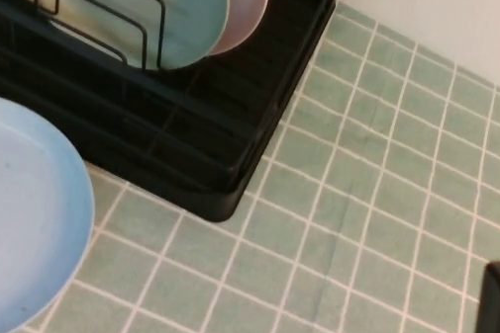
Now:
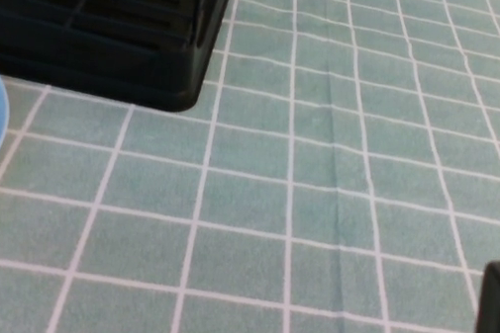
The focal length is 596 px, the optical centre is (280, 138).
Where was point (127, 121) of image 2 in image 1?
[176, 227]
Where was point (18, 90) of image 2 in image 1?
[105, 184]
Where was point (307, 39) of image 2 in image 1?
[343, 155]
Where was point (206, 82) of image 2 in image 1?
[246, 193]
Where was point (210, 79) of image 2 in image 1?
[250, 190]
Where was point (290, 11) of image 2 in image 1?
[341, 115]
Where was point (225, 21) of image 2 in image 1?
[281, 123]
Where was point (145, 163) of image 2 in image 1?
[179, 273]
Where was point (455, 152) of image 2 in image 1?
[424, 300]
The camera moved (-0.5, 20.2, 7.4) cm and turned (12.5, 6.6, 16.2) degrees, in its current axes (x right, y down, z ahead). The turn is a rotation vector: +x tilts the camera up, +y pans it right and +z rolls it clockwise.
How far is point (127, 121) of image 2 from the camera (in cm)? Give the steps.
Same point in image 1: (176, 227)
Lens distortion: small
Without the rotation = (176, 227) rotated by (-12.5, -6.6, -16.2) degrees = (146, 408)
Disparity in y = 408 − 121 = 287 px
Pixels from centre = 408 − 138 = 270 px
Depth = (focal length × move down − pixels from centre × move ahead) / disparity = (596 × 20.2 − 270 × 7.4) / 287 = (12039.2 − 1998) / 287 = 10041.2 / 287 = 35.0 cm
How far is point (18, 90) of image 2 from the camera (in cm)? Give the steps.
Same point in image 1: (105, 184)
Lens distortion: small
Without the rotation = (105, 184) rotated by (-12.5, -6.6, -16.2) degrees = (58, 385)
Disparity in y = 385 − 90 = 295 px
Pixels from centre = 385 − 138 = 247 px
Depth = (focal length × move down − pixels from centre × move ahead) / disparity = (596 × 20.2 − 247 × 7.4) / 295 = (12039.2 − 1827.8) / 295 = 10211.4 / 295 = 34.6 cm
